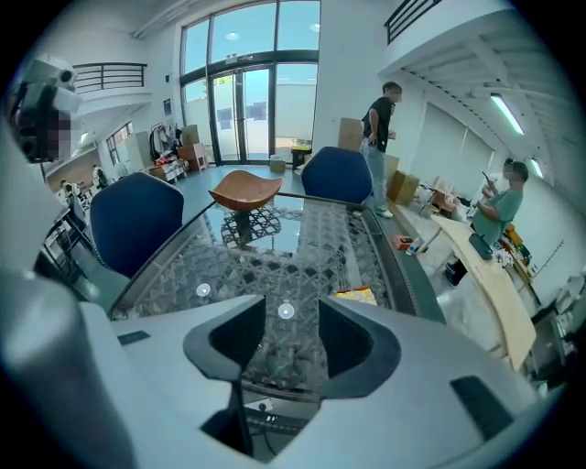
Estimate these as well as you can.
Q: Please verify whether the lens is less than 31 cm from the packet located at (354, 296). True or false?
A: True.
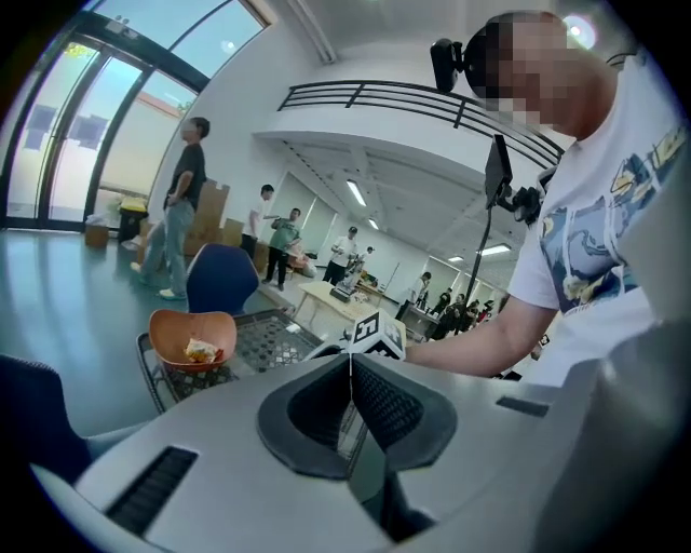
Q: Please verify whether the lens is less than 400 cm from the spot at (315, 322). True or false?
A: True.
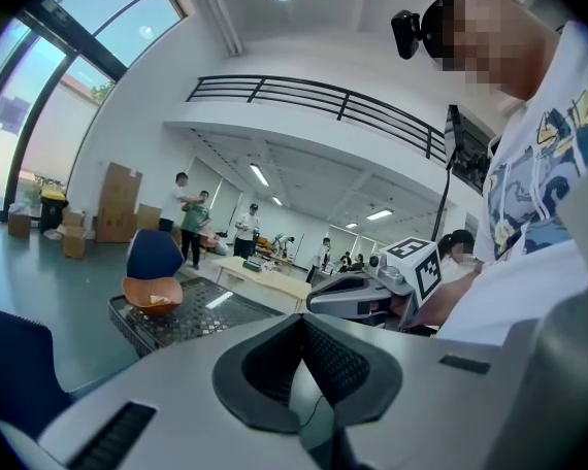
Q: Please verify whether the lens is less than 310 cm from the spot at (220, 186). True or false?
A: False.
